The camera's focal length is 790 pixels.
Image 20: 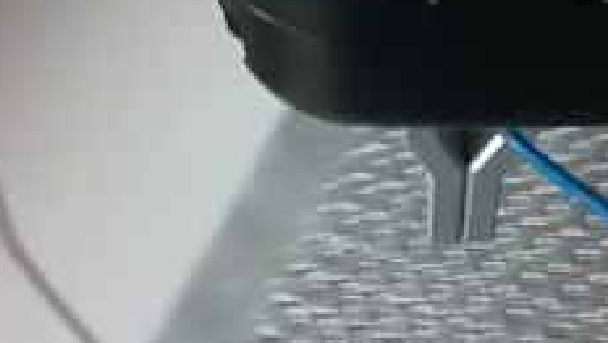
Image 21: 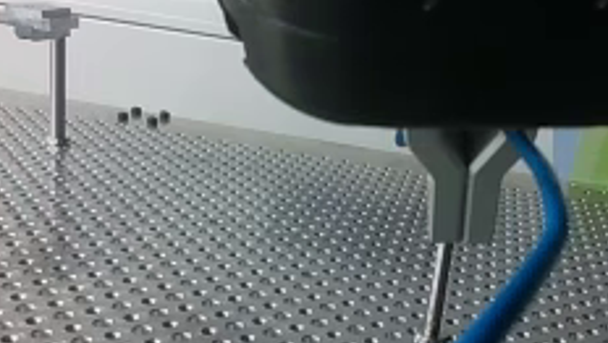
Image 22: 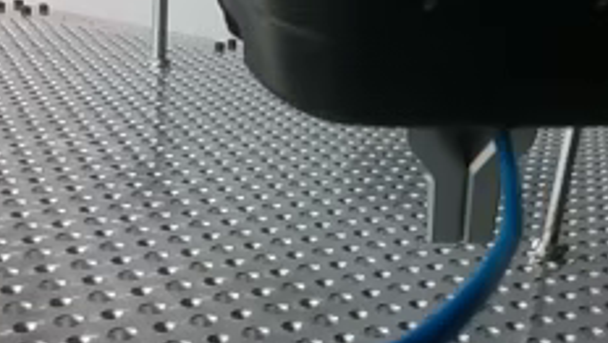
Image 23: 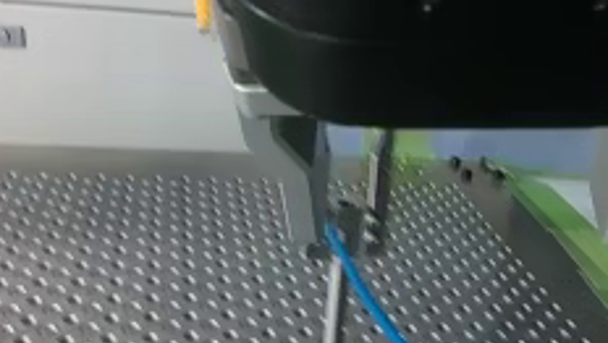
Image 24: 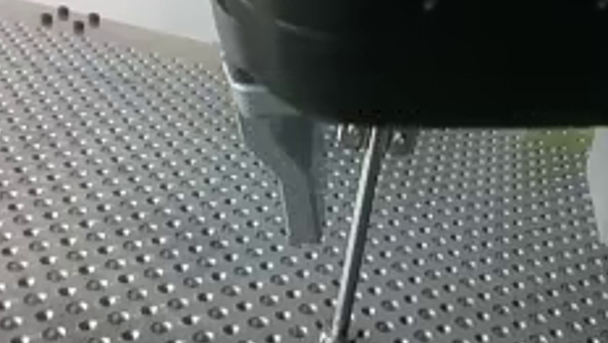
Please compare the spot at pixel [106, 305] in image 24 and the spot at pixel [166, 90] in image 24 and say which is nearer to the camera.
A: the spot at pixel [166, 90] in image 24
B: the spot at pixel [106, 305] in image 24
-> B
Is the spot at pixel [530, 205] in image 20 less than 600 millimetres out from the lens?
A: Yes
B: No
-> A
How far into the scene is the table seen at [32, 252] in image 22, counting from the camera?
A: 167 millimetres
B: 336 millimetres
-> B
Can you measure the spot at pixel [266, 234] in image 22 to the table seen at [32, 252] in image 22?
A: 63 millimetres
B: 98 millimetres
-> B
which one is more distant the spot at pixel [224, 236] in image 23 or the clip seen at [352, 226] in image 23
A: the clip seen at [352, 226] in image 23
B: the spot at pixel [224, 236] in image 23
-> B
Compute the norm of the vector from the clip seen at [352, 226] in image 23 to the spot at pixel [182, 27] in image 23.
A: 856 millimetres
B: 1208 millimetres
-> A
